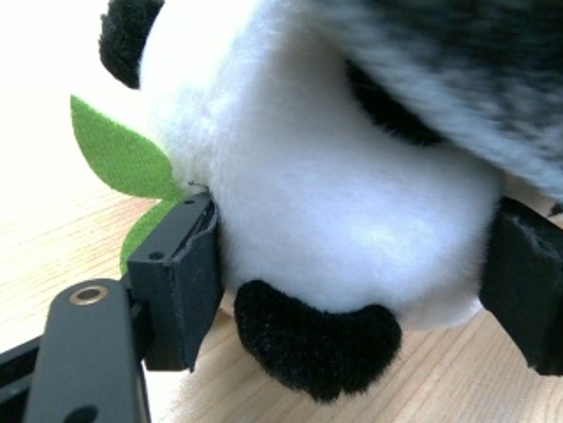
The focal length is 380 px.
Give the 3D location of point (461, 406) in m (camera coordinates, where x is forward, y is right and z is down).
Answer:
(0.126, 0.062, 0.067)

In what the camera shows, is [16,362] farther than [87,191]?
No

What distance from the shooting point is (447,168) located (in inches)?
3.02

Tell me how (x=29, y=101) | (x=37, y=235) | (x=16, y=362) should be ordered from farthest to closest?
1. (x=29, y=101)
2. (x=37, y=235)
3. (x=16, y=362)

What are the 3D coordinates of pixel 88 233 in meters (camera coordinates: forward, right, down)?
(0.144, -0.070, 0.008)

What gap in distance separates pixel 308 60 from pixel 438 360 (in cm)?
11.3

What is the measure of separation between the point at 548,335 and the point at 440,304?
0.023 metres

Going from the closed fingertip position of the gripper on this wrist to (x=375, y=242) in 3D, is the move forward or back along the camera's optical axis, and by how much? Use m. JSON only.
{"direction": "back", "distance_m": 0.029}

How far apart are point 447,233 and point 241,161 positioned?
0.048 meters

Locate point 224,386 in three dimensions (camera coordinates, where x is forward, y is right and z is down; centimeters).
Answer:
(12.0, -1.8, 5.5)

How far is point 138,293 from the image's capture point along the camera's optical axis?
74 mm

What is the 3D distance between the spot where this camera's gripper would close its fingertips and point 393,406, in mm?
67

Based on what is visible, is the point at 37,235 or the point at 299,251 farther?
the point at 37,235

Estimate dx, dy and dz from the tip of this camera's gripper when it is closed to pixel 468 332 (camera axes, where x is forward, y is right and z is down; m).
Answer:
(0.032, 0.056, 0.045)

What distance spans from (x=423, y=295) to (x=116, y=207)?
0.391ft

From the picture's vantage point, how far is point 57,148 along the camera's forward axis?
165 mm

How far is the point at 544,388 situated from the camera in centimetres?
13.4

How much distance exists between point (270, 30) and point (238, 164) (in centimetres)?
3.2

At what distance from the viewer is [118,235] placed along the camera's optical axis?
0.145 metres

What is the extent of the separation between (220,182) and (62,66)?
0.524ft

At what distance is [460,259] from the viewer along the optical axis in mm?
86

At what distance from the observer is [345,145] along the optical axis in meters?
0.076

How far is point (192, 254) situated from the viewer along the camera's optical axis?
78mm

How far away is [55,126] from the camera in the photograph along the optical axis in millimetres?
173

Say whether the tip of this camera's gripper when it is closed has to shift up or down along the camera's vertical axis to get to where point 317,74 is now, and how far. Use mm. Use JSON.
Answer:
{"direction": "up", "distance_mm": 33}

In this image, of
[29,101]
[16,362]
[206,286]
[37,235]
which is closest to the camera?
[16,362]

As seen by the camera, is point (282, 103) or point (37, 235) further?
point (37, 235)
